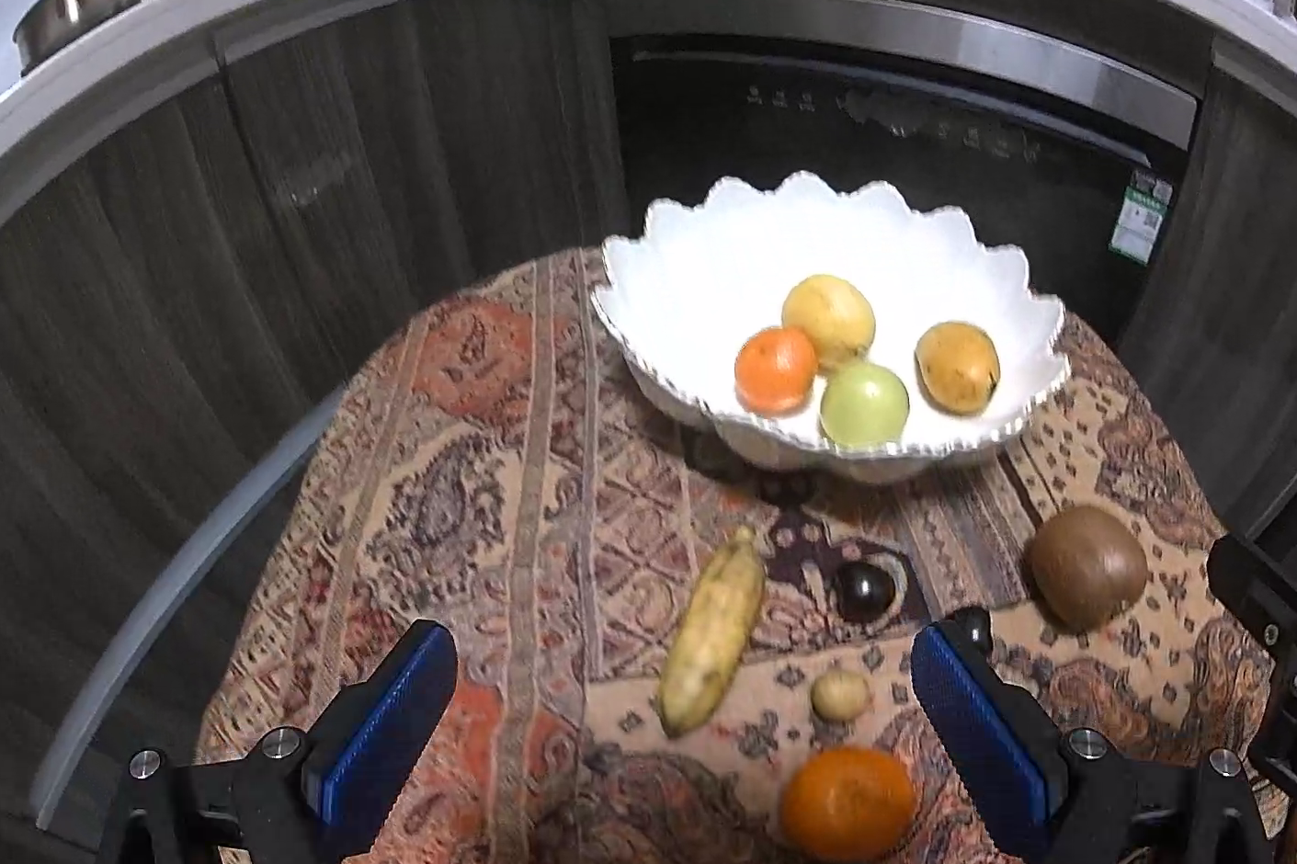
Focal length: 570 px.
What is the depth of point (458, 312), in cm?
42.5
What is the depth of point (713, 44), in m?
0.456
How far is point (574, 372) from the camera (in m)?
0.364
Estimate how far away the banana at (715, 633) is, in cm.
23.1
